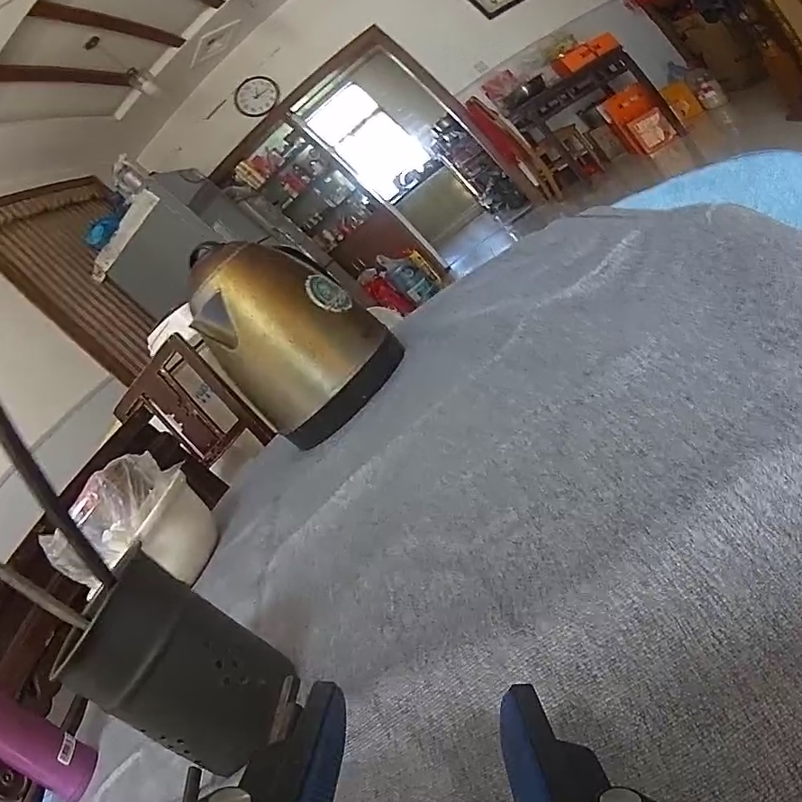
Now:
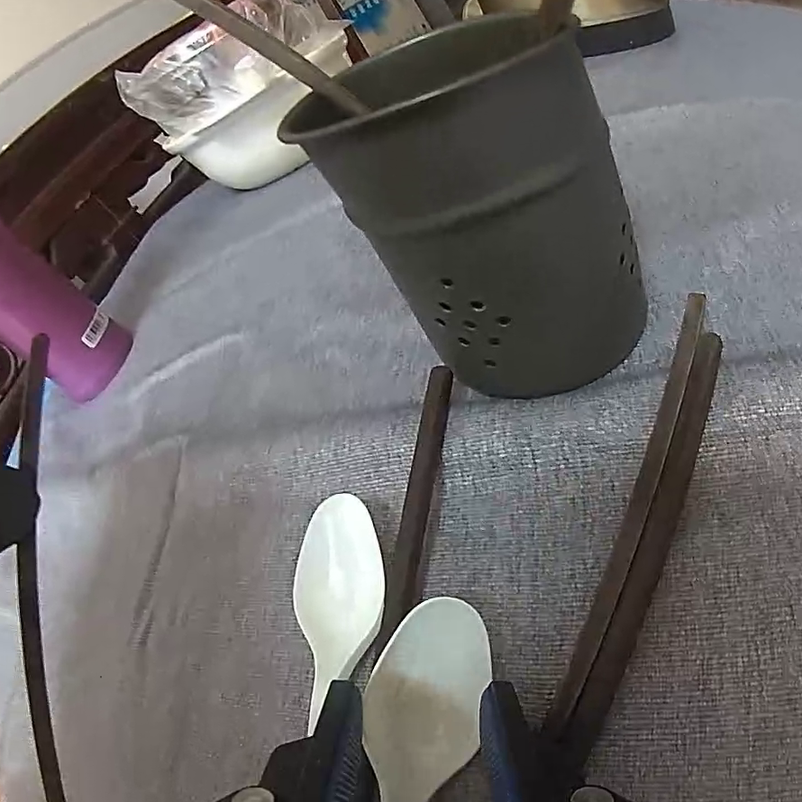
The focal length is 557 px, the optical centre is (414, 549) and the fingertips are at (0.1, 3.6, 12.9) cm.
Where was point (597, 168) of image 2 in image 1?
[185, 633]
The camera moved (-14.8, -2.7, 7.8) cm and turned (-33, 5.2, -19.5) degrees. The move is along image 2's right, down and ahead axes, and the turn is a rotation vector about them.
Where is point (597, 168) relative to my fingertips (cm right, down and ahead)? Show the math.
Match in image 1: (185, 633)
Lens distortion: too large to triangulate
Estimated depth ≈ 11.0 cm
Right of the camera ≈ 4.6 cm
Down from the camera ≈ -9.6 cm
From the fingertips = (right, down, depth) - fingertips = (4.6, -9.6, 11.0) - (0.1, 3.6, 12.9) = (4.5, -13.2, -1.9) cm
Is that point where the fingertips would close? no
